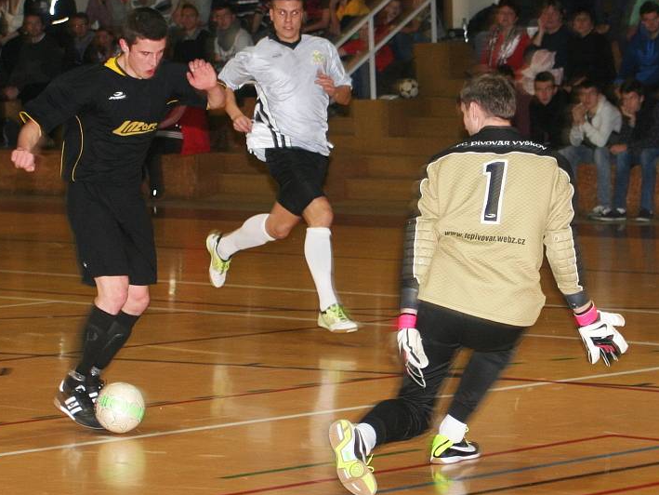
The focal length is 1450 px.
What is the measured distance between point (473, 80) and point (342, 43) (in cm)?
1370

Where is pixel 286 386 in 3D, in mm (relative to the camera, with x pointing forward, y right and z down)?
(7547, -222, 722)

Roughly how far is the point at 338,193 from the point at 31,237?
4.84 m

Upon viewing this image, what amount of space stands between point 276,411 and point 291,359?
1529mm

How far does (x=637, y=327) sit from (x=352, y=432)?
183 inches

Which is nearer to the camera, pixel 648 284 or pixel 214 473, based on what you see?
pixel 214 473

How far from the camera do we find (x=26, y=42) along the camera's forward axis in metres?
21.8

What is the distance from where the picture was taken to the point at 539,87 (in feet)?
56.0

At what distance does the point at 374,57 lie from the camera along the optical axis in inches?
760

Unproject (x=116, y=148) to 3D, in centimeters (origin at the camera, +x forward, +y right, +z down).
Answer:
(678, -99, -46)

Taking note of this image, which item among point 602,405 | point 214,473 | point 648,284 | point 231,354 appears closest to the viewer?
point 214,473

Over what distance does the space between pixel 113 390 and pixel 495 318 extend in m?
1.86

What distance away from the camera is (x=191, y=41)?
2023 centimetres

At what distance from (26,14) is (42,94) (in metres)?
16.4

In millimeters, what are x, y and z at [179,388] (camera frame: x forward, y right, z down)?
(7492, -772, 726)

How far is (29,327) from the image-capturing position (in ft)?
31.5

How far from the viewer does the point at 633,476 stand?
5505 millimetres

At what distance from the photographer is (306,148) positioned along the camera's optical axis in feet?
31.5

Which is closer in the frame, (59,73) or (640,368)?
(640,368)

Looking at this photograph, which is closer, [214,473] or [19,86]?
[214,473]

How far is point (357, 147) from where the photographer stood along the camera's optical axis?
19.3 m

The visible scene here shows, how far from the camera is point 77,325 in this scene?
9.71m

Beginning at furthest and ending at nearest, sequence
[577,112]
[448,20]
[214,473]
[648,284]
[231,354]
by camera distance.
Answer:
[448,20] → [577,112] → [648,284] → [231,354] → [214,473]
